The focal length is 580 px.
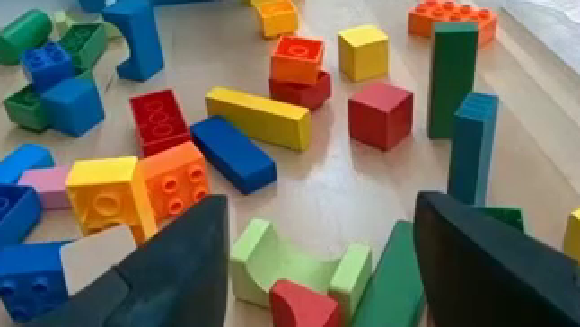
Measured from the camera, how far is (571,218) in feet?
0.908

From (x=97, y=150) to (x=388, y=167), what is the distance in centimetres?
19.8

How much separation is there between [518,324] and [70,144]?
382mm

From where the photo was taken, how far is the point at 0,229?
31.5 centimetres

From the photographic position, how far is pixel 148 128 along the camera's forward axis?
0.382 meters

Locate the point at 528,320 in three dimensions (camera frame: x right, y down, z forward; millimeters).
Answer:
(27, 18, 69)

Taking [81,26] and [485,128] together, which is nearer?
[485,128]

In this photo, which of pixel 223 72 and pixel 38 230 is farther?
pixel 223 72

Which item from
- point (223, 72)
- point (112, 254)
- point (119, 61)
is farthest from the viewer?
point (119, 61)

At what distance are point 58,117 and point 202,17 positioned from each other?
0.706ft

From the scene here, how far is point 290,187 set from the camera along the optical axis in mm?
350

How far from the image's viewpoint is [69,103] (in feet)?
1.309

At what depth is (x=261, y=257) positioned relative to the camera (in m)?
0.279

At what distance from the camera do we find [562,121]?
38.2 cm

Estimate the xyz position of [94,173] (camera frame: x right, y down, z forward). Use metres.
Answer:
(-0.093, 0.005, 0.272)

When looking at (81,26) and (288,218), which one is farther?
(81,26)

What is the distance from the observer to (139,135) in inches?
14.60

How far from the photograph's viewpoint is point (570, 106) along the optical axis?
0.394 metres

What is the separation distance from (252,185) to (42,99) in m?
0.177

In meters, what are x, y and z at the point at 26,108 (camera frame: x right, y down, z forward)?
(-0.190, -0.039, 0.409)

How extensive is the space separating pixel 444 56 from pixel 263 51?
0.648 feet

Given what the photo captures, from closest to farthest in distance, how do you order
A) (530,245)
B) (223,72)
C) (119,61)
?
(530,245), (223,72), (119,61)

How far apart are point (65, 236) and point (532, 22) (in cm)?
39.1
